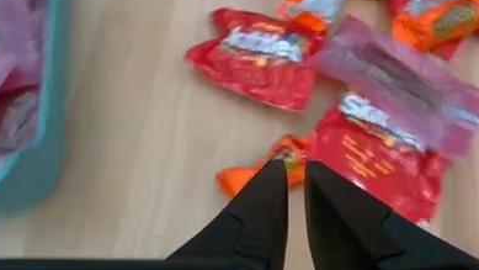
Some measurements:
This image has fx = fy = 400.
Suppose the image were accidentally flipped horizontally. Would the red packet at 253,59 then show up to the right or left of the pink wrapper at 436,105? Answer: Right.
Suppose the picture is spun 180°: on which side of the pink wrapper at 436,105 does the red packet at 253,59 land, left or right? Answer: Right.
